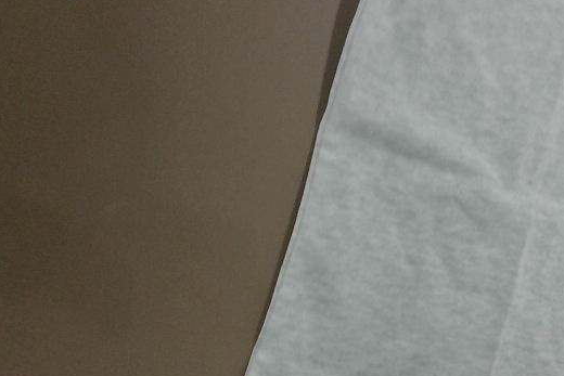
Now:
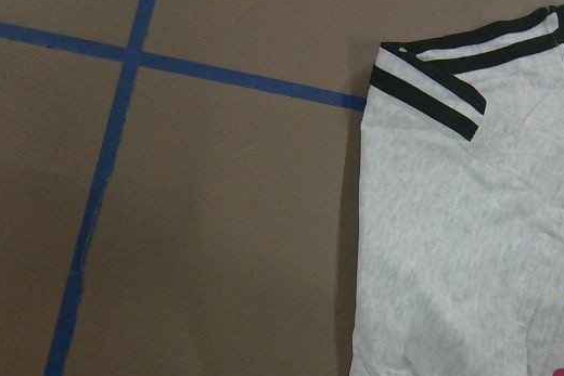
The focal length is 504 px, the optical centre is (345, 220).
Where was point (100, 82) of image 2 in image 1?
out of view
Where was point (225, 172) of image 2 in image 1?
out of view
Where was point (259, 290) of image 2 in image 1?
out of view
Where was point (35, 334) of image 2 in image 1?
out of view
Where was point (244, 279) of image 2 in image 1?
out of view
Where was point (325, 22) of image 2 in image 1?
out of view
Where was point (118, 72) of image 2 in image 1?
out of view
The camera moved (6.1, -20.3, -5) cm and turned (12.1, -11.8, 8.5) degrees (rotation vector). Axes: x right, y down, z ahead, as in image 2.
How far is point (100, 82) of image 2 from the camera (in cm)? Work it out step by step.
Match in image 1: out of view, so can't triangulate
Depth ~ 30.7 cm
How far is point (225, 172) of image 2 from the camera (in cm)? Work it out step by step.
Match in image 1: out of view, so can't triangulate
Depth ~ 30.9 cm
